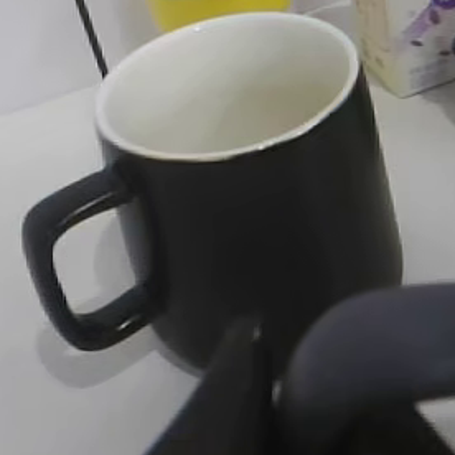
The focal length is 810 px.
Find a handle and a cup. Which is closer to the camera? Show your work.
Handle: at (91, 332), depth ≈ 24.2 cm
Cup: at (241, 175), depth ≈ 21.1 cm
Depths: 21.1 < 24.2
Closer to the camera: cup
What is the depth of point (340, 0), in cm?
47.2
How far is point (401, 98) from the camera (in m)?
0.378
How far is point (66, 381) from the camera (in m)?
0.266
